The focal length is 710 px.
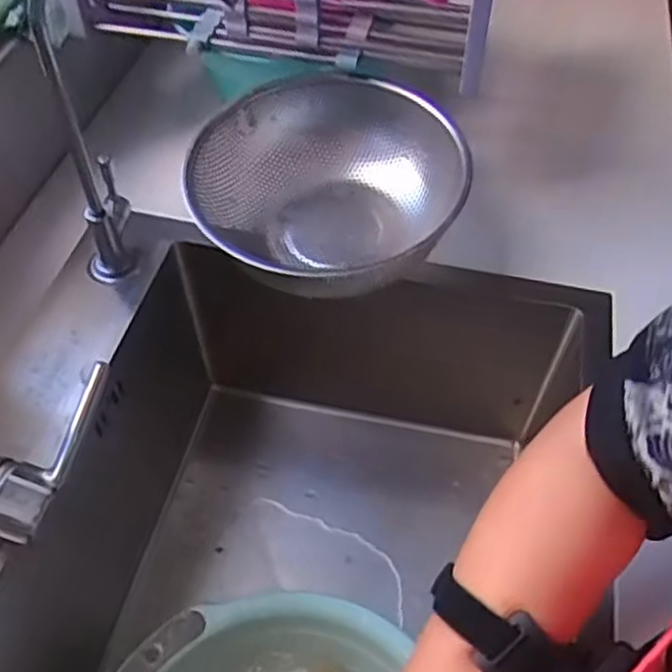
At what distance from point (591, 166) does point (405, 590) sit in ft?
1.511

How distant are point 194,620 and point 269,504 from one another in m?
0.174

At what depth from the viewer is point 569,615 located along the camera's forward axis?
1.097ft

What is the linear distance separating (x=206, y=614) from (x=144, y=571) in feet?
0.511

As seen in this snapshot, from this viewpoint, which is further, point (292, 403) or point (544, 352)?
point (292, 403)

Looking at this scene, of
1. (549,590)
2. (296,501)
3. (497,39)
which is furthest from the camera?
(497,39)

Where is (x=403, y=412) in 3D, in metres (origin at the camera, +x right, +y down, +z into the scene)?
(0.072, 0.081, 0.734)

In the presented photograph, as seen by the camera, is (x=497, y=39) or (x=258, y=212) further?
(x=497, y=39)

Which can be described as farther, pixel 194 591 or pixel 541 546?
pixel 194 591

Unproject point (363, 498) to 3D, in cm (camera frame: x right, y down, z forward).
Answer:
(2.9, 16.5, 70.6)

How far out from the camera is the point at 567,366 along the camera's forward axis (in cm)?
63.7

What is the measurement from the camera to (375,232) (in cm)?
63.2

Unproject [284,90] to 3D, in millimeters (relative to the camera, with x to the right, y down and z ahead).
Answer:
(-42, -208, 630)

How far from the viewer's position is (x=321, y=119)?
2.109 feet

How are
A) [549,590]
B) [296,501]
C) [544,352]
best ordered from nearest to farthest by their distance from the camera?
[549,590] < [544,352] < [296,501]

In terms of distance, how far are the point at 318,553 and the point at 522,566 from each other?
36.4 cm

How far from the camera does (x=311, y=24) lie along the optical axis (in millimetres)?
588

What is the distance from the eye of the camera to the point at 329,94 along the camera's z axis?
633 mm

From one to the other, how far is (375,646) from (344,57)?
0.475 m

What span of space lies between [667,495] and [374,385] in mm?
419

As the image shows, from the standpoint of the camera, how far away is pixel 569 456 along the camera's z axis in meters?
0.346

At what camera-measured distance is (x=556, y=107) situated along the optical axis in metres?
0.813

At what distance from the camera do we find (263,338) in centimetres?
68.1
